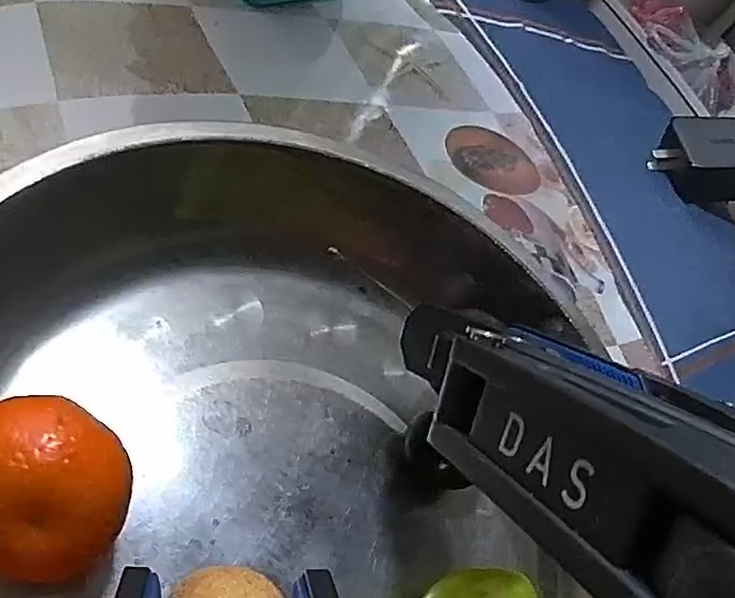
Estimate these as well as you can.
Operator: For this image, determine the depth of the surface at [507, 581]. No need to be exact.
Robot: 6 in, roughly.
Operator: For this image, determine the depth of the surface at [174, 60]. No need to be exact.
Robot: 9 in, roughly.
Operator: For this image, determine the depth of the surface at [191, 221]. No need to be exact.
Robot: 7 in, roughly.
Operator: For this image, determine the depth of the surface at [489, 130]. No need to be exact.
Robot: 12 in, roughly.
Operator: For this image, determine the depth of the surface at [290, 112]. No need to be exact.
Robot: 10 in, roughly.
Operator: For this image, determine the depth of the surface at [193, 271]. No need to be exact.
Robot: 7 in, roughly.
